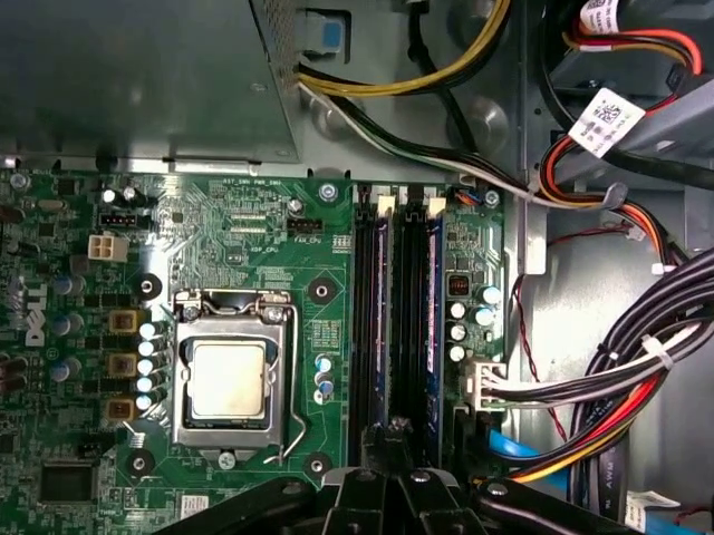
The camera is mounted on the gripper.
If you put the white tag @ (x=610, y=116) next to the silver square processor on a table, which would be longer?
the silver square processor
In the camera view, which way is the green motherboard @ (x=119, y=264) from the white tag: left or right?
left
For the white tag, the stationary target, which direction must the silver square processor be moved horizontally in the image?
right
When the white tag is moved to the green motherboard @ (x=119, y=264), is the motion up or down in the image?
down
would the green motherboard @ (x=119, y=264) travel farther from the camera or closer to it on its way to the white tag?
closer
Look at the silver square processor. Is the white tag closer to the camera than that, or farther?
closer
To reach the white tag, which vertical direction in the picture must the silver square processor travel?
up
